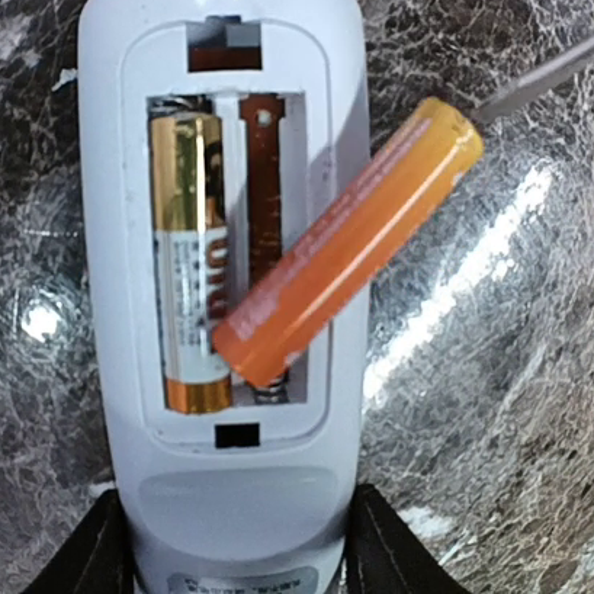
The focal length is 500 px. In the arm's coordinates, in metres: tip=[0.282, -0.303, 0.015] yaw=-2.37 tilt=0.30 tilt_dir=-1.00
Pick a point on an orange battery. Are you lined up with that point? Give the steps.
Orange battery: pixel (417, 169)
Where the gripper would land: (240, 511)
Error right in the picture ≈ 0.021 m
Error up in the picture ≈ 0.067 m
Picture right, in the arm's axes = (cos(yaw), sin(yaw)) = (cos(-2.37), sin(-2.37)) = (-0.717, -0.697)
Picture up, in the arm's axes = (-sin(yaw), cos(yaw)) = (0.697, -0.717)
Move = error right × picture right + error up × picture up = 0.021 × (-0.717, -0.697) + 0.067 × (0.697, -0.717) = (0.032, -0.063) m
Target = tip + move = (0.282, -0.303) + (0.032, -0.063) = (0.314, -0.366) m
Length of the move = √(0.032² + (-0.063)²) = 0.071 m
Lined up (within 0.02 m)? 0.071 ≥ 0.02, so no
